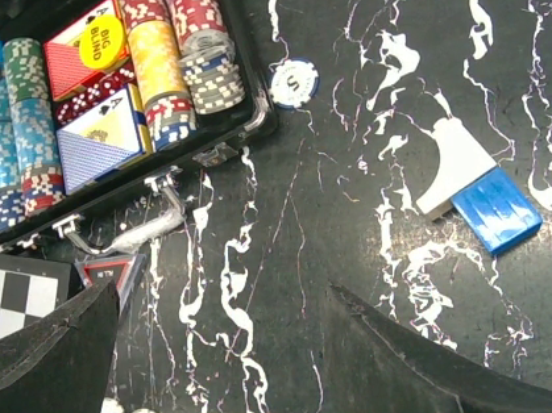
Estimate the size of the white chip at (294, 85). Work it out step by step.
Real span ~ 3.8 cm
Opposite edges: (294, 59), (294, 108)
Span in pixels = 108 - 59 = 49 px
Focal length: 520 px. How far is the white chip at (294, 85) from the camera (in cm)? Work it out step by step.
Depth = focal length * real span / span in pixels = 520 * 3.8 / 49 = 40.3 cm
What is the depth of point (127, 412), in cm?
42.9
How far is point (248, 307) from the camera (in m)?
0.388
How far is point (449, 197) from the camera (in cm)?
30.0
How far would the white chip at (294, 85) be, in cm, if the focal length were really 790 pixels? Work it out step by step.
Depth = focal length * real span / span in pixels = 790 * 3.8 / 49 = 61.3 cm
